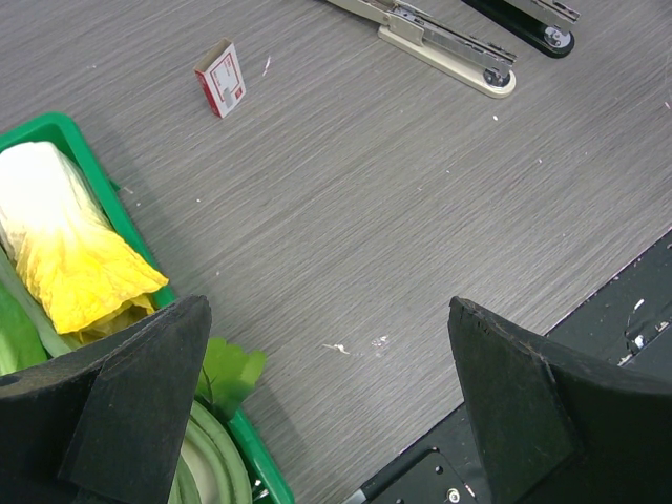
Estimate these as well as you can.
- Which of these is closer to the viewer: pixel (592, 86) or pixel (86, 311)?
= pixel (86, 311)
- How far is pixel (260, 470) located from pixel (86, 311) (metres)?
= 0.153
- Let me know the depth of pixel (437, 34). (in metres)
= 0.407
